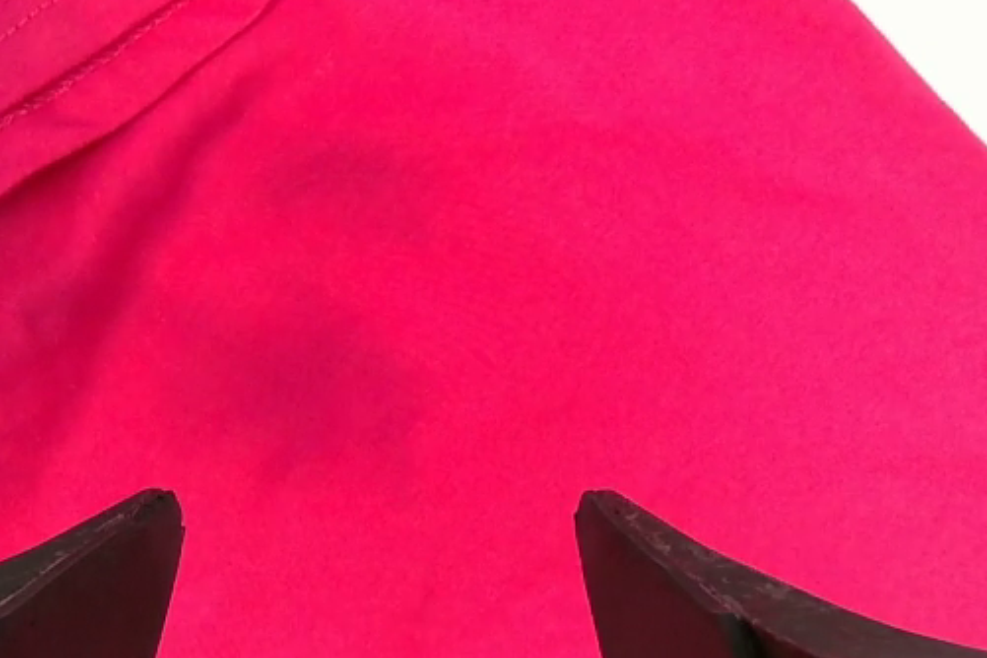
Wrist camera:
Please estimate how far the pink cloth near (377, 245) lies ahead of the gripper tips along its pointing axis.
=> 81mm
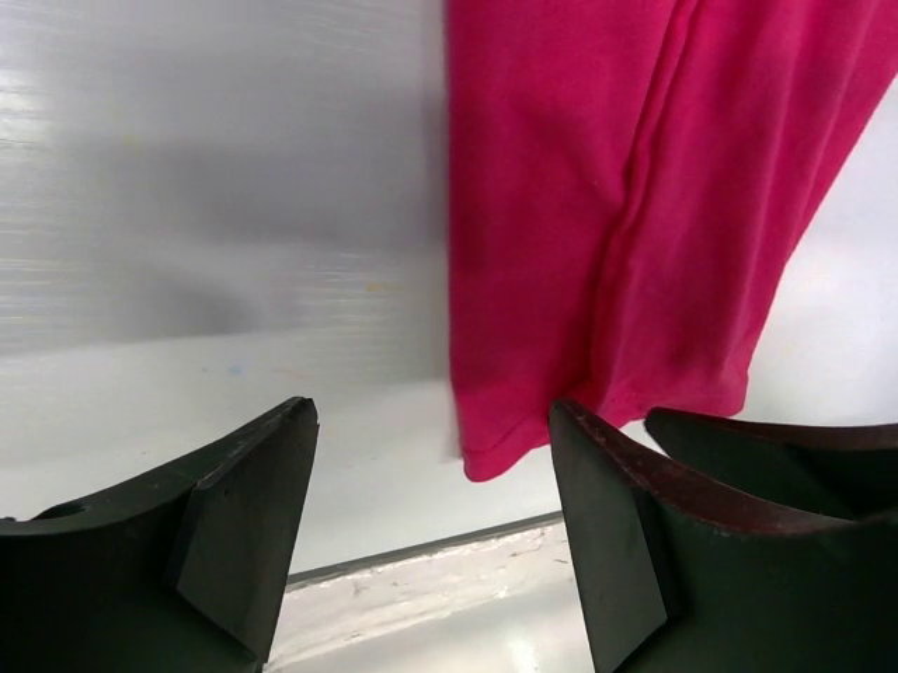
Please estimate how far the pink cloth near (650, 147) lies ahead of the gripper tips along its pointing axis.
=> 71mm
